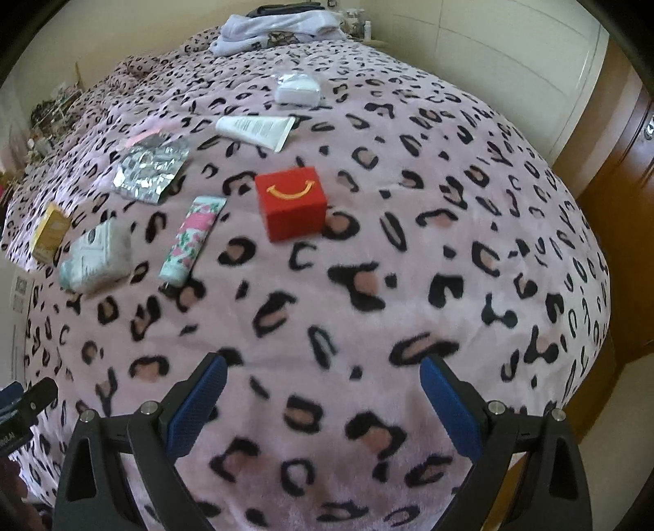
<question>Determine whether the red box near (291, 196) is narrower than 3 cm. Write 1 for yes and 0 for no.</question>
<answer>0</answer>
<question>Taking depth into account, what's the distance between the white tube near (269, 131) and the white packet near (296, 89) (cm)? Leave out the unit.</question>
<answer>9.8</answer>
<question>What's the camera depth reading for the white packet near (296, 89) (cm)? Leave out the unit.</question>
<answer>26.3</answer>
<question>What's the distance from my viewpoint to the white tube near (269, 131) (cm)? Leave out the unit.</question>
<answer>23.9</answer>
